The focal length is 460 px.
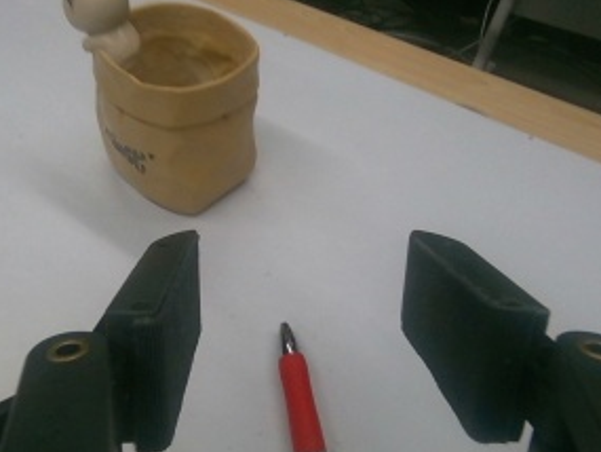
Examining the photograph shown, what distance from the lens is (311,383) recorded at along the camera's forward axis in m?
0.185

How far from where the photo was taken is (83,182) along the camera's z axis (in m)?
0.243

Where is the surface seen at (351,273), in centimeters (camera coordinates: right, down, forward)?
(2.4, 2.3, 22.5)

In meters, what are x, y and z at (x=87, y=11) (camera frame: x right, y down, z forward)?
(-0.086, -0.086, 0.177)

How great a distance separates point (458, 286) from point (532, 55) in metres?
2.092

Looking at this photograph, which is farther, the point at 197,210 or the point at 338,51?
the point at 338,51

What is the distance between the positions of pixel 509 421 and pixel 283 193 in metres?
0.190

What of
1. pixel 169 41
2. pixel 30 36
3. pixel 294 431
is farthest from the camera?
pixel 30 36

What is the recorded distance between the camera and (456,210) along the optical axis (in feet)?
0.868

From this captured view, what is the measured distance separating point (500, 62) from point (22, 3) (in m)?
1.793

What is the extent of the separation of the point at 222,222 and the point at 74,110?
13.6 centimetres

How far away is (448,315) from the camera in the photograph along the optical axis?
0.281 feet

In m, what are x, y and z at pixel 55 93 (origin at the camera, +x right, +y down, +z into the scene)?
(-0.164, -0.089, 0.293)

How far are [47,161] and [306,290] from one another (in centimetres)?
16.6

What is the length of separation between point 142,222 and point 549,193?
234 mm

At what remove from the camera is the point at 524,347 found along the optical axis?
74 millimetres

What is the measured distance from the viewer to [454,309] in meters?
0.084

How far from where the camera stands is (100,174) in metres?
0.248

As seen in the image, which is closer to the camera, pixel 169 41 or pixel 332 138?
pixel 169 41

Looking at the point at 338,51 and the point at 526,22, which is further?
the point at 526,22

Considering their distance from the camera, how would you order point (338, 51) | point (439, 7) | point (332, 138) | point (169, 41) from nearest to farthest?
point (169, 41) → point (332, 138) → point (338, 51) → point (439, 7)

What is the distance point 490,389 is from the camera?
0.077 meters

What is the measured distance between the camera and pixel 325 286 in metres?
0.218
